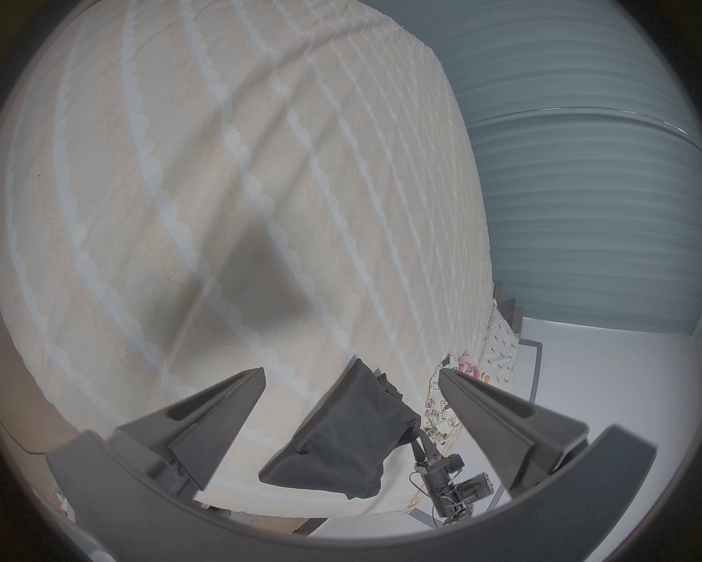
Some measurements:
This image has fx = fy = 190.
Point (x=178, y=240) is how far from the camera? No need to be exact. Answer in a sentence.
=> It's roughly 11cm from the lens.
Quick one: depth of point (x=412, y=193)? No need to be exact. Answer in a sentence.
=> It's 33cm away.
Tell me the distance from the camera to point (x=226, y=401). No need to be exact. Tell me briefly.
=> Close to 6cm.
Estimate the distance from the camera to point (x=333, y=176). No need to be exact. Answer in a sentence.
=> The camera is 21cm from point (x=333, y=176).
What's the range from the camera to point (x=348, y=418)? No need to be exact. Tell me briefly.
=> Close to 22cm.
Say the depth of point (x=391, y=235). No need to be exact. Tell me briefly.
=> Looks like 29cm.
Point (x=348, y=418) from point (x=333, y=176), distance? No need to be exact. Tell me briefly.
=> Approximately 31cm.
